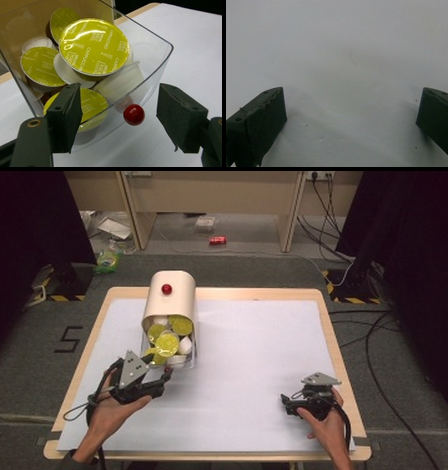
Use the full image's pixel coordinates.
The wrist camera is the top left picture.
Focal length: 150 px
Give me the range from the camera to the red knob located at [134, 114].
115 millimeters
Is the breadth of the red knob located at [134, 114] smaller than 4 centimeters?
yes
